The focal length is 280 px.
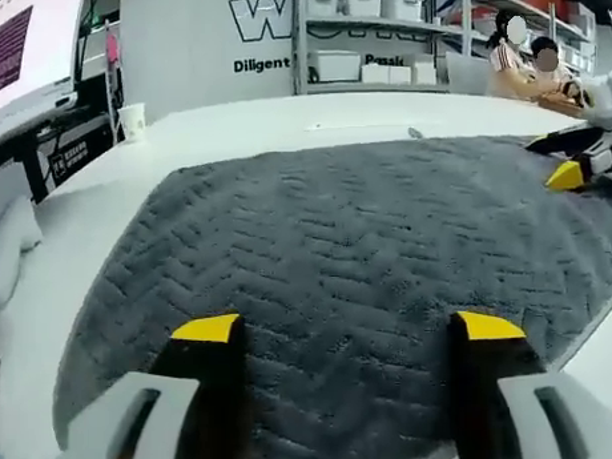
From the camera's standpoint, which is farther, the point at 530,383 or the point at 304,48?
the point at 304,48

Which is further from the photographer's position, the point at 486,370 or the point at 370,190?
the point at 370,190

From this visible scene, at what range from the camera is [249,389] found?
100 millimetres

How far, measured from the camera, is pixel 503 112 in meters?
0.632

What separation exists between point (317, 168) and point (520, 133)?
1.450 ft

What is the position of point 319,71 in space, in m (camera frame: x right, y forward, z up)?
(0.086, 2.070, 1.304)

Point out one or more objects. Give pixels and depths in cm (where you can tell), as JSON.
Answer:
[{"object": "towel", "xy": [353, 274], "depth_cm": 15.3}, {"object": "white table", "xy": [246, 121]}]

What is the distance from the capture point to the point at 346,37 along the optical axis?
7.363 ft

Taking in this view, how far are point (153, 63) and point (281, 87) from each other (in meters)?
1.299

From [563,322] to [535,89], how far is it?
1.576m

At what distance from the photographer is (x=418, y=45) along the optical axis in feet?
7.670

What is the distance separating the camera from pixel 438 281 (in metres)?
0.139

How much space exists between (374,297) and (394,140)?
0.977 ft

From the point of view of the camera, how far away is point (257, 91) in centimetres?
241.0

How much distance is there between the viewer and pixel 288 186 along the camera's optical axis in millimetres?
257

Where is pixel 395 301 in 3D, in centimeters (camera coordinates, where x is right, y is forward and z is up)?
(4.4, 13.3, -3.7)

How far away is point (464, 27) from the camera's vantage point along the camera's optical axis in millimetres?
1709
